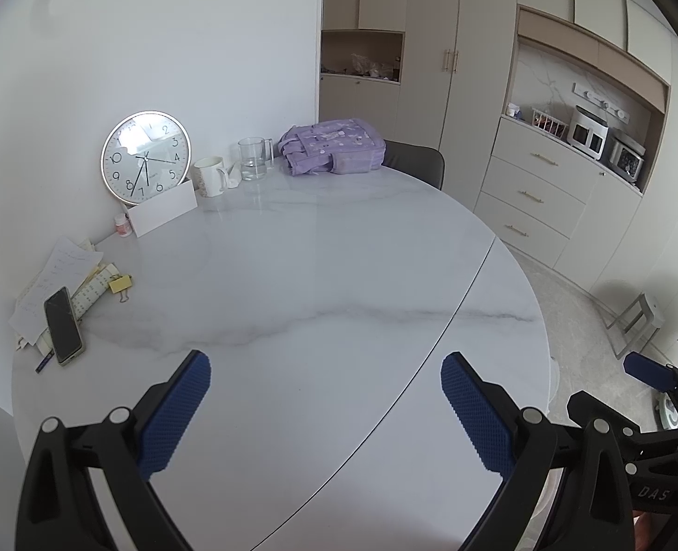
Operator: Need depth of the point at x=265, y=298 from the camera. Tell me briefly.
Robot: Estimated at 48.5 cm.
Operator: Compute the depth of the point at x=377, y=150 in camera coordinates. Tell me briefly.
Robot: Roughly 85.3 cm from the viewpoint.
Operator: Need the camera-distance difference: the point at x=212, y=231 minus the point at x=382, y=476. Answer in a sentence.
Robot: The gap is 33.4 cm.
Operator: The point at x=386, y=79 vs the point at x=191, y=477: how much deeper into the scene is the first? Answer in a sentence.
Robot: The point at x=386, y=79 is farther by 161.0 cm.
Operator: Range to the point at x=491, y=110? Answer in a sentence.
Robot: The point at x=491, y=110 sits about 149.5 cm away.
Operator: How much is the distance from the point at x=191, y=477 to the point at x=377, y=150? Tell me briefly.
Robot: About 93.6 cm.
